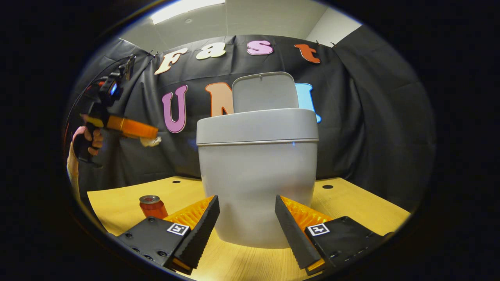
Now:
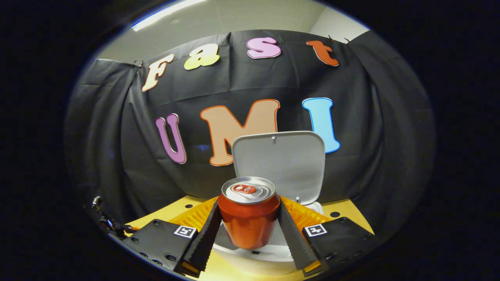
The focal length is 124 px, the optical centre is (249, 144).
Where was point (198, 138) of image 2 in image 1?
[199, 109]
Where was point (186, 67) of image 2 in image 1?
[197, 57]
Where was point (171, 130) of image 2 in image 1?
[177, 100]
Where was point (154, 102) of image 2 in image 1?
[164, 82]
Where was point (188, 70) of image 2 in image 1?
[199, 59]
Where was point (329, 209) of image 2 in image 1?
[321, 184]
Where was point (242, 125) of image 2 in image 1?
hidden
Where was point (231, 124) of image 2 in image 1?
[229, 96]
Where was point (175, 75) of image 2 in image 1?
[187, 62]
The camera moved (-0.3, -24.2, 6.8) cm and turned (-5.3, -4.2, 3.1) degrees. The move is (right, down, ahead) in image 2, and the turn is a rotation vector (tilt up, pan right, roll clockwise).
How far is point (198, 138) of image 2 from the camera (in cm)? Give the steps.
In image 1: (199, 109)
Lens distortion: too large to triangulate
Estimated depth ≈ 56.9 cm
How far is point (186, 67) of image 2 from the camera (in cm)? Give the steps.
In image 1: (197, 57)
Lens distortion: too large to triangulate
Estimated depth ≈ 52.3 cm
